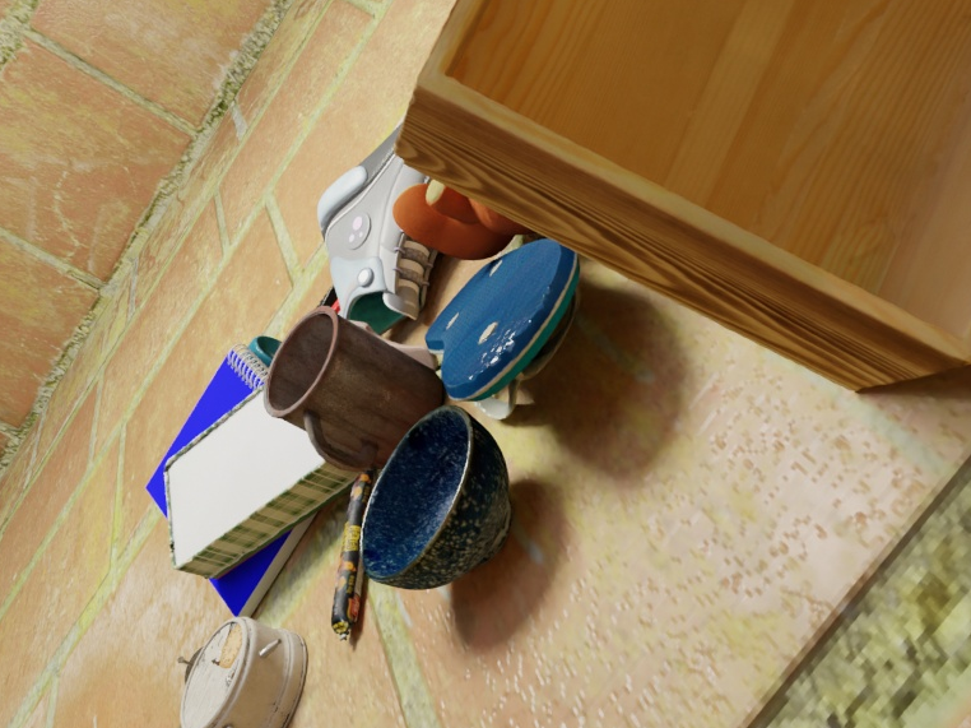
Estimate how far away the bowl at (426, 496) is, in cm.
70.4
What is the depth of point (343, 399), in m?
0.810
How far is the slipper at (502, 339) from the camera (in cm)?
76.6
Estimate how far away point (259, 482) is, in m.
0.952
